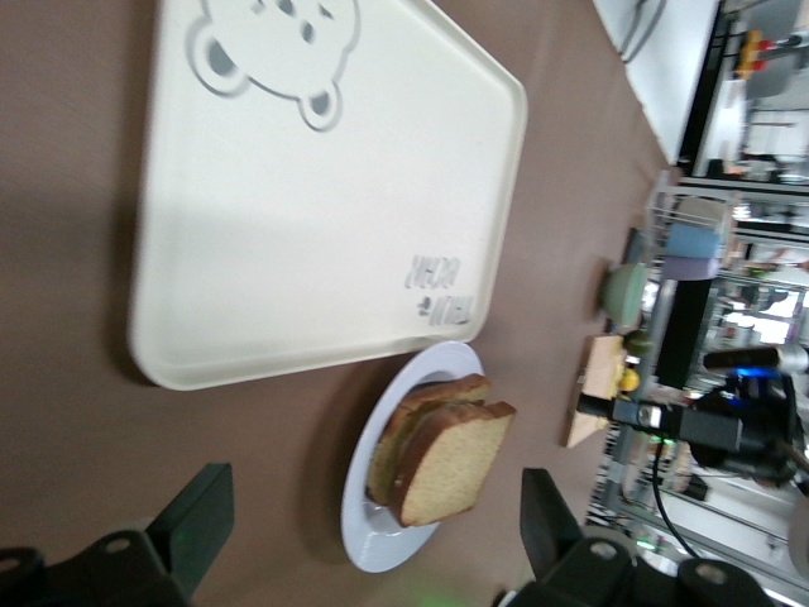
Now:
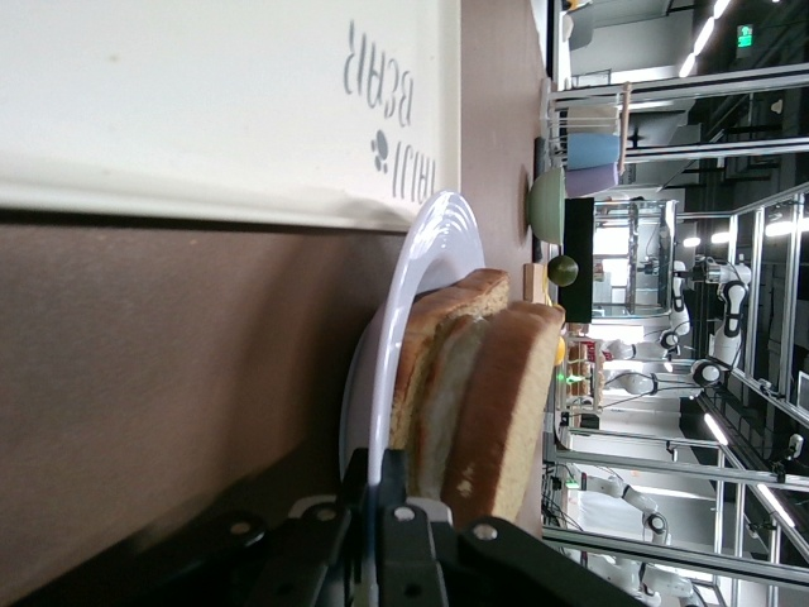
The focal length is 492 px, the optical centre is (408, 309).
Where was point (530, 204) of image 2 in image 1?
[606, 288]
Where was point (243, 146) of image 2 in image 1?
[349, 329]
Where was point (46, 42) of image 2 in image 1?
[298, 323]
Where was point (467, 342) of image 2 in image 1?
[432, 414]
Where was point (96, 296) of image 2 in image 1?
[294, 385]
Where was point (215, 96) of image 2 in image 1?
[341, 317]
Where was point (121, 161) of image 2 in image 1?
[308, 347]
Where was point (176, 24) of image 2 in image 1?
[333, 300]
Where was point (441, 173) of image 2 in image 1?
[477, 302]
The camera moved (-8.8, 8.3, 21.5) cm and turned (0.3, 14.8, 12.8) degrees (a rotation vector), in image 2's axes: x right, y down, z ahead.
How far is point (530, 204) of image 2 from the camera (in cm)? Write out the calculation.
Same point in image 1: (606, 288)
Lens distortion: small
Corrected for the turn = (606, 288) rotated by (-0.3, -14.8, -12.8) degrees = (462, 265)
Disparity in x = 462 - 530 = -68 px
Pixels from centre = 462 - 408 = 54 px
Depth = (focal length · move right - pixels from centre · move ahead) / disparity = (492 · (-8.8) - 54 · 21.5) / (-68) = (-4329.6 - 1161) / (-68) = -5490.6 / (-68) = 80.7 cm
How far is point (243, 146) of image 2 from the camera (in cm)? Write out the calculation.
Same point in image 1: (349, 329)
Lens distortion: small
Corrected for the turn = (349, 329) rotated by (-0.3, -14.8, -12.8) degrees = (221, 361)
Disparity in y = 361 - 146 = 215 px
Pixels from centre = 361 - 309 = 52 px
Depth = (focal length · move down - pixels from centre · move ahead) / disparity = (492 · 8.3 - 52 · 21.5) / 215 = (4083.6 - 1118) / 215 = 2965.6 / 215 = 13.8 cm
